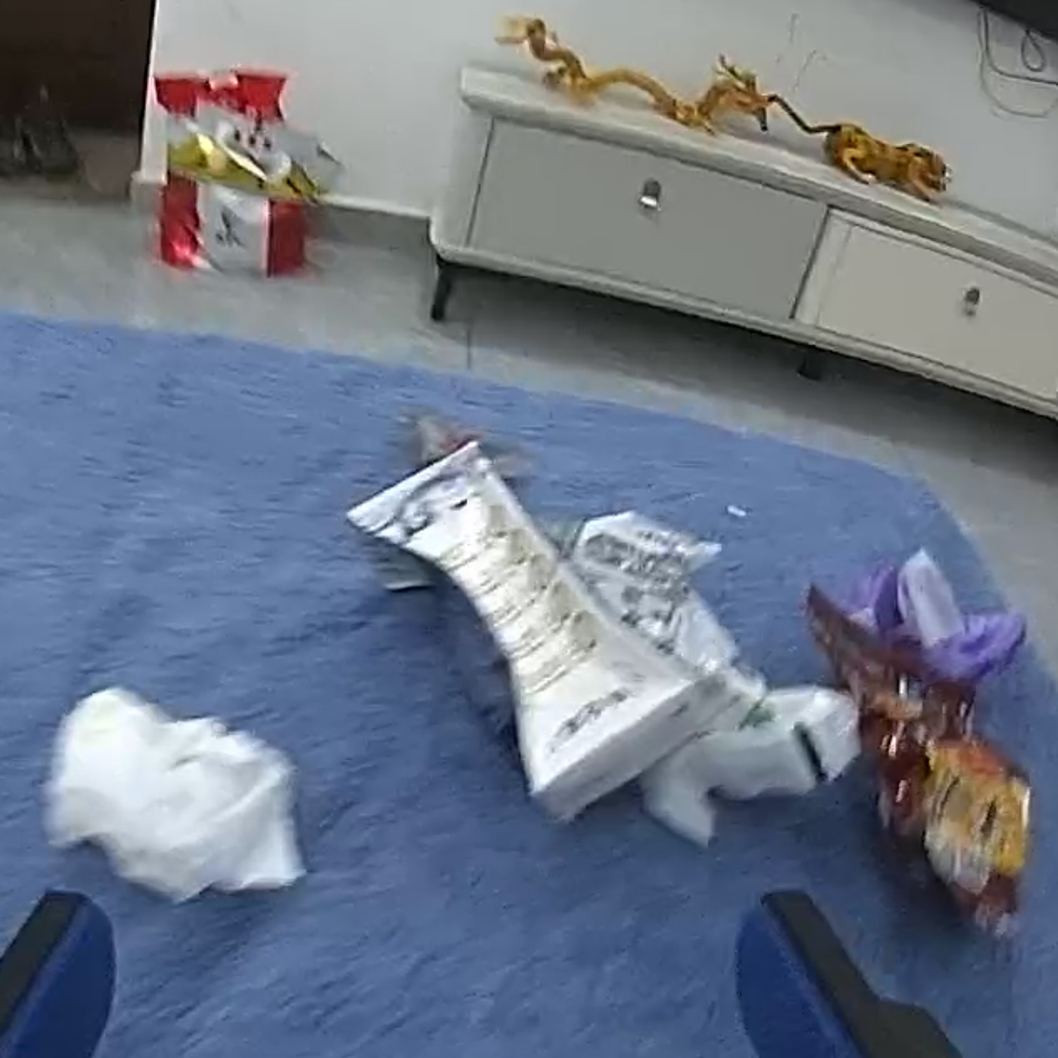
To slide the crumpled tissue horizontally in the image until it touches the white packets at (558, 641), which way does the crumpled tissue move, left or right? right
If this image were projected onto a thin translucent screen, which side of the crumpled tissue would the white packets at (558, 641) seem to be on, left or right, to someone standing behind the screen? left
